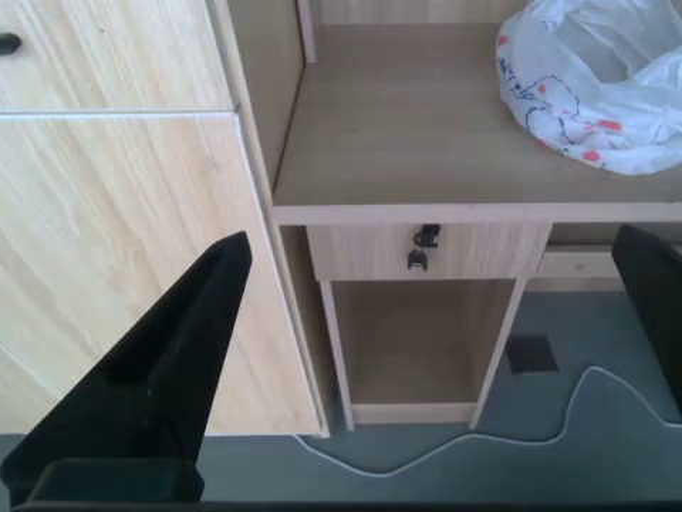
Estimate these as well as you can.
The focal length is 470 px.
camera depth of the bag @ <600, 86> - 46.4 cm
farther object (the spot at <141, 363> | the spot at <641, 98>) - the spot at <641, 98>
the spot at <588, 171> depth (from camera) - 51.9 cm
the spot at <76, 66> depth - 41.6 cm
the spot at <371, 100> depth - 64.0 cm
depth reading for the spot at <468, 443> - 101.0 cm
